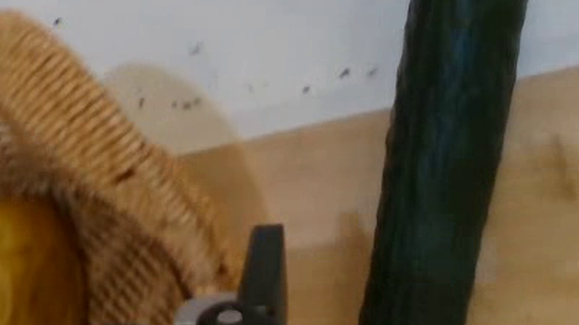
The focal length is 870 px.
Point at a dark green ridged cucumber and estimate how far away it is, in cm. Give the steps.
Pixel: (454, 84)
Opposite edges: (397, 78), (510, 97)
Size in the image = √((510 − 397)² + (97 − 78)²) = 115 px
Real size ≈ 3.8 cm
Distance = focal length × real size ÷ size in the image = 870 × 3.8 ÷ 115 = 28.7 cm
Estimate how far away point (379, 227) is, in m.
0.30
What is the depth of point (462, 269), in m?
0.29
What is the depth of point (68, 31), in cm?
40.8
